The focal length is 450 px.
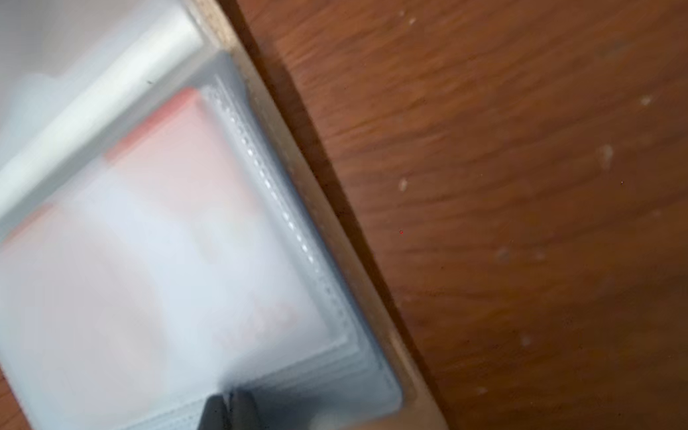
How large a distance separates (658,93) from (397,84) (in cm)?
3.7

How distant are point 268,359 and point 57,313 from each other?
5.9cm

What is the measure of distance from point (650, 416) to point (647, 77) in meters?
0.050

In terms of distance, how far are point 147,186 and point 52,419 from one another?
0.074m

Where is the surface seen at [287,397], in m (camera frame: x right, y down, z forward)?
(-0.012, 0.034, 0.093)

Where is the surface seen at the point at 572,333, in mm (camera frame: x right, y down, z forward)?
(36, 18, 88)

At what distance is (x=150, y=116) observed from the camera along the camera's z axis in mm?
87

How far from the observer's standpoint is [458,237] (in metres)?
0.089

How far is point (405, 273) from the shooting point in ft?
0.304

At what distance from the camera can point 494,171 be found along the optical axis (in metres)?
0.085

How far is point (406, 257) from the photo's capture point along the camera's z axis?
0.092 m

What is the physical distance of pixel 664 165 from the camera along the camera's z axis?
0.081 metres

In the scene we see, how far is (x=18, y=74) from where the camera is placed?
96mm

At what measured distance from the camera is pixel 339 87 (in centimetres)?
8.7

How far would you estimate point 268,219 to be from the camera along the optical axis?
0.085 m

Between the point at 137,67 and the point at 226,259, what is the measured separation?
43 millimetres

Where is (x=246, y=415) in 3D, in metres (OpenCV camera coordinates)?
(-0.020, 0.036, 0.088)

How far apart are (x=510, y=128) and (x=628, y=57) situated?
18mm
